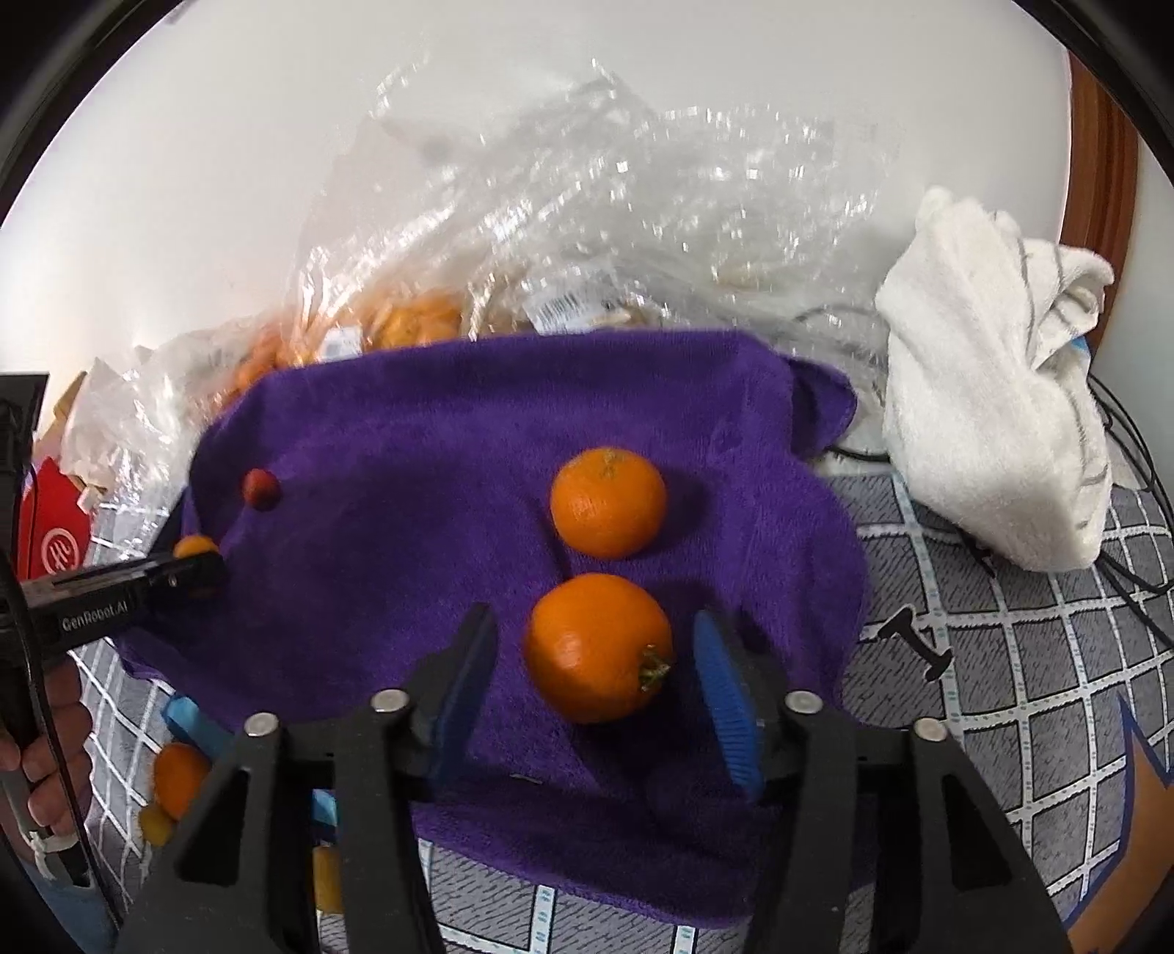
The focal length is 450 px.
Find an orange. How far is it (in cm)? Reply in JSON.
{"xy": [596, 647], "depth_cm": 10.4}
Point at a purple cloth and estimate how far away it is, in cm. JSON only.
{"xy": [413, 465], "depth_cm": 21.3}
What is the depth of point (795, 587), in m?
0.113
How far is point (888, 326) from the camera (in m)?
0.189
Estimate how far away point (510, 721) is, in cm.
13.1
